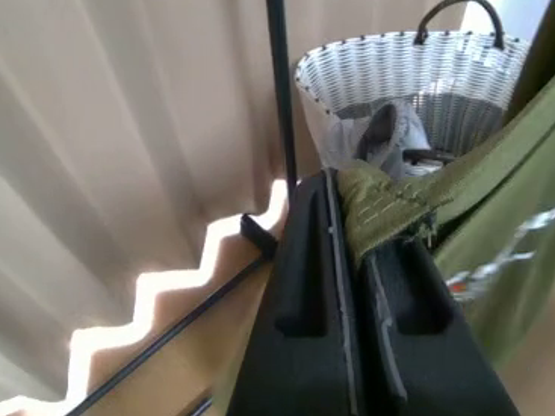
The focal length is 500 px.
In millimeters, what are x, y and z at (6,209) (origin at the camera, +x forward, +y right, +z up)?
(684, -365, -1)

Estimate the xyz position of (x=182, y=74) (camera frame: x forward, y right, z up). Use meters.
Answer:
(0.785, -0.150, 0.210)

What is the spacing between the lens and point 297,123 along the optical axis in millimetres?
983

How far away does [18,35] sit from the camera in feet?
1.898

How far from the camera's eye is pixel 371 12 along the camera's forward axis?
3.245 feet

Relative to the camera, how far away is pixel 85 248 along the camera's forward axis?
0.834 m

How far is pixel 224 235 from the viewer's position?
1.151 metres

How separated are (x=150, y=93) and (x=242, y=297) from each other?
0.499 m

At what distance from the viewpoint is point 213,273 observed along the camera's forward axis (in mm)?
1107

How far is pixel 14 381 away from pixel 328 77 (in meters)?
0.742

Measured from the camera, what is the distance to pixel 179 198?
928mm

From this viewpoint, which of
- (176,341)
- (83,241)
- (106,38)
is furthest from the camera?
(176,341)

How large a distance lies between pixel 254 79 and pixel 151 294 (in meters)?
0.504

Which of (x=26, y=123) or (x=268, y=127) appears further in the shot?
(x=268, y=127)

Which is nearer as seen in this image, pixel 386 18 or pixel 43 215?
pixel 43 215

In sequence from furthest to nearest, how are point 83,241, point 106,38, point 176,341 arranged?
point 176,341 > point 83,241 > point 106,38

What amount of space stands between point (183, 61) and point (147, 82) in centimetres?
7.3

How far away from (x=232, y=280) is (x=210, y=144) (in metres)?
0.320

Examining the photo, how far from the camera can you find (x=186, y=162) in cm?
91.8

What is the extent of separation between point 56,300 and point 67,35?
1.549ft

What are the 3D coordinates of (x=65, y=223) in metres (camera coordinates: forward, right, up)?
(0.775, -0.325, -0.022)

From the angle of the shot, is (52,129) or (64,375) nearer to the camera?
(52,129)

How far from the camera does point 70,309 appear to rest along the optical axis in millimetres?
910
